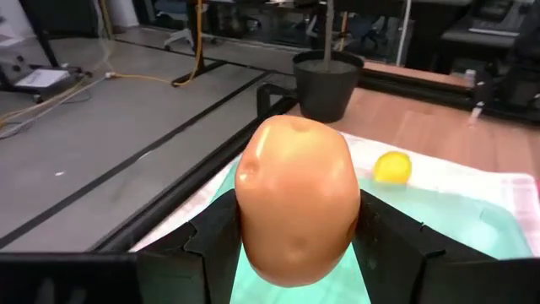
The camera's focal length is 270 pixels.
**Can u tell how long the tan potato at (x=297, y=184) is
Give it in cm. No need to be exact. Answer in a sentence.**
Taking its longest dimension, the tan potato at (x=297, y=184) measures about 6 cm.

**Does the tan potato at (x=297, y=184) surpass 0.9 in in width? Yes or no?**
Yes.

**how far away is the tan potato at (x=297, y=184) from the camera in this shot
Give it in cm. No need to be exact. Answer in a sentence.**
From the viewpoint of this photo, the tan potato at (x=297, y=184) is 8 cm away.

